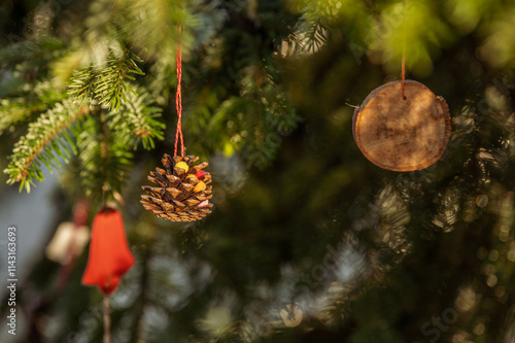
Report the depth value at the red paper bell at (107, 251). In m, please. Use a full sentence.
As far as I can tell, the red paper bell at (107, 251) is 0.583 m from the camera.
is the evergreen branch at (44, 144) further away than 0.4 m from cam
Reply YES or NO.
YES
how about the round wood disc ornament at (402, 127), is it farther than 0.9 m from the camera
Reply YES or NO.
NO
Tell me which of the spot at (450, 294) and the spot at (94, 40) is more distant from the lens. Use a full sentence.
Between the spot at (450, 294) and the spot at (94, 40), the greater distance from the camera belongs to the spot at (450, 294).
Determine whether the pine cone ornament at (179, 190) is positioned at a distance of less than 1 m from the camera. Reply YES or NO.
YES
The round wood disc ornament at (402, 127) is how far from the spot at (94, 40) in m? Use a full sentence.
The spot at (94, 40) and the round wood disc ornament at (402, 127) sit about 0.226 m from each other.
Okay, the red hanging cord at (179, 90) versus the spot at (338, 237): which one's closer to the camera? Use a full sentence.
Between the spot at (338, 237) and the red hanging cord at (179, 90), the nearer to the camera turns out to be the red hanging cord at (179, 90).
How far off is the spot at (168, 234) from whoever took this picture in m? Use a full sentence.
As far as I can tell, the spot at (168, 234) is 0.689 m from the camera.
